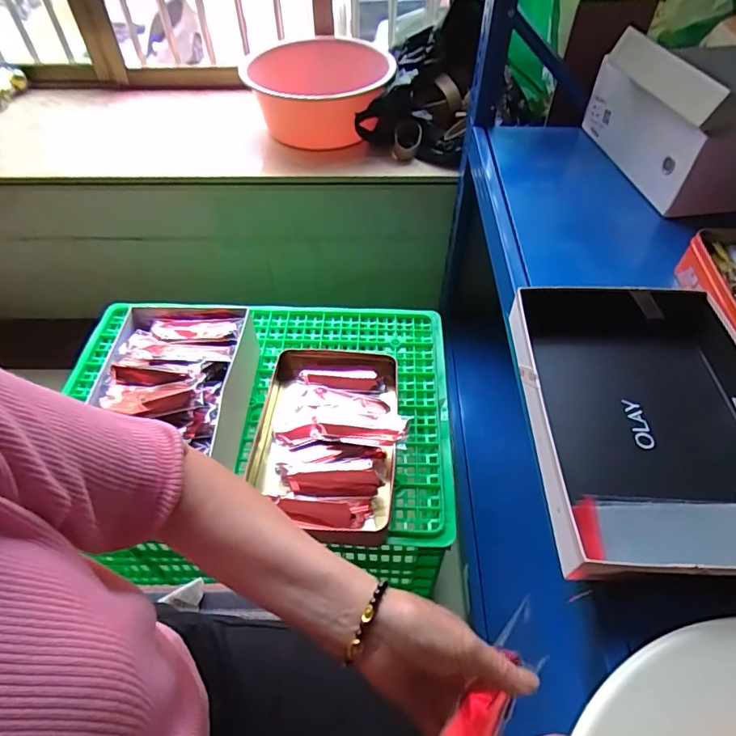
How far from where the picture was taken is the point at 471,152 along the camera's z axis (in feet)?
3.057

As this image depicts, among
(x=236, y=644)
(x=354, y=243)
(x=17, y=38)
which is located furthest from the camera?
(x=17, y=38)

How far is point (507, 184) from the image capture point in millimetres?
815

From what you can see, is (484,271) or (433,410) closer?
(433,410)

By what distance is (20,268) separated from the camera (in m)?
1.389

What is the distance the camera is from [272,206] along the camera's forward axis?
1.190 meters

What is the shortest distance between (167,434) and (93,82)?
1625 mm

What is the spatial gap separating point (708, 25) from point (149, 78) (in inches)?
54.89

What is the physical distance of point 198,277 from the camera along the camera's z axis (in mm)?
1447

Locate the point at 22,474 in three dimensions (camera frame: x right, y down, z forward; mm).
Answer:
(-166, 51, 232)

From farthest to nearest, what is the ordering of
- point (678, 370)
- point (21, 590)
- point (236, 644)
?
point (678, 370) → point (236, 644) → point (21, 590)

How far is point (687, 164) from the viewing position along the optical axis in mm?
656

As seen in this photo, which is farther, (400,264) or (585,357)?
(400,264)

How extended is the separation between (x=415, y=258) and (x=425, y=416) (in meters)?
0.736

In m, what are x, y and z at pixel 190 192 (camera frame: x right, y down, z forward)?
(-0.423, -0.419, 1.150)

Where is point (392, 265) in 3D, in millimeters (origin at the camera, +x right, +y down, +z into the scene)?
(73, -304, 1434)

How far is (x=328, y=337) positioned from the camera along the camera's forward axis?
905mm

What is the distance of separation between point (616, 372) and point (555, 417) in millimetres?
88

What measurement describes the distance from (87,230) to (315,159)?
2.107ft

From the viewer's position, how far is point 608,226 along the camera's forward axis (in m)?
0.758

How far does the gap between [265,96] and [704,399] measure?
105.4cm

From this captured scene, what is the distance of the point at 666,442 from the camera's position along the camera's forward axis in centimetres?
56.8

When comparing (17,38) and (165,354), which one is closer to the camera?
(165,354)
